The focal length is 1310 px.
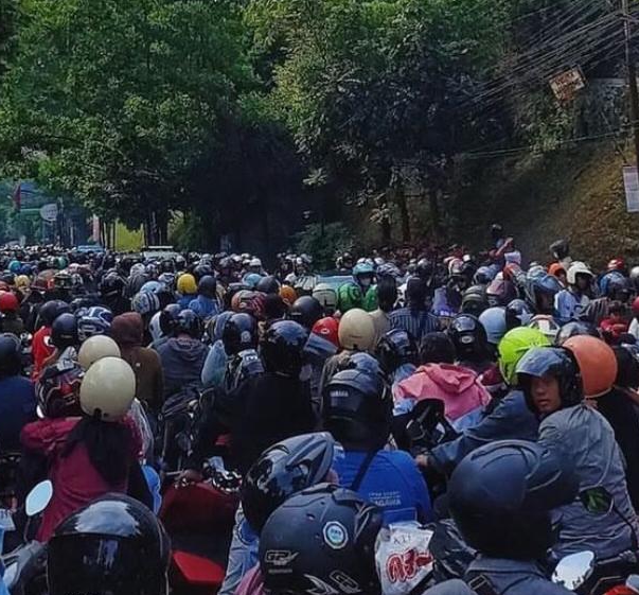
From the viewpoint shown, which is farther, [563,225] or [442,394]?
[563,225]

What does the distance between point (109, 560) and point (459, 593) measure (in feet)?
3.28

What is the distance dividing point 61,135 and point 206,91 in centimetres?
446

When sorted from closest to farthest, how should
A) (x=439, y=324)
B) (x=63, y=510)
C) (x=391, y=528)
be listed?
1. (x=391, y=528)
2. (x=63, y=510)
3. (x=439, y=324)

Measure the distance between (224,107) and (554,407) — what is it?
3428 centimetres

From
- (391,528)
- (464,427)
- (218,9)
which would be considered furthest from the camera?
(218,9)

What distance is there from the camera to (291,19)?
3400cm

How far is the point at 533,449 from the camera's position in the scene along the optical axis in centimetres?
362

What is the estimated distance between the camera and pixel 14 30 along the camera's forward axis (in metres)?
21.5

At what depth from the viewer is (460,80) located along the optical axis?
3330 centimetres

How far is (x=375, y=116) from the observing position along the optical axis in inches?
1298

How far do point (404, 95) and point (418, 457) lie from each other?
26606 mm

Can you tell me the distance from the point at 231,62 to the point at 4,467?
109 ft

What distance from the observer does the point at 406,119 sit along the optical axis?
33.1 metres

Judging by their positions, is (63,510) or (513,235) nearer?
(63,510)

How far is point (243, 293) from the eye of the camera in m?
12.8

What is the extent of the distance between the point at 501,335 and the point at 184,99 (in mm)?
30098

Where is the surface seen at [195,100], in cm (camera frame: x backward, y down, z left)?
(-3896, -587, 370)

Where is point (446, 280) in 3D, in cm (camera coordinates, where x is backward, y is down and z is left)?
(-1949, -24, -186)

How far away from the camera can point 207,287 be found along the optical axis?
13.9 meters

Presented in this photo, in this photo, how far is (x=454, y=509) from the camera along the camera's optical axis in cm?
349

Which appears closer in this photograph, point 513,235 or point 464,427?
point 464,427

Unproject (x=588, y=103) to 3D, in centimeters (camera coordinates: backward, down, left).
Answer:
(-3428, -493, -682)
